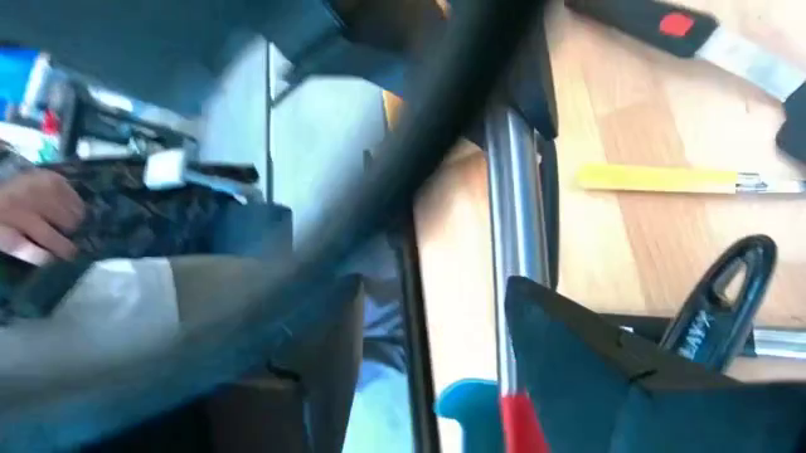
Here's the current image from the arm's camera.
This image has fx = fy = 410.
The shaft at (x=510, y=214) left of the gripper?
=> no
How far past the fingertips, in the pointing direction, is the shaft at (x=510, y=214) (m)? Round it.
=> 0.02 meters from the fingertips.
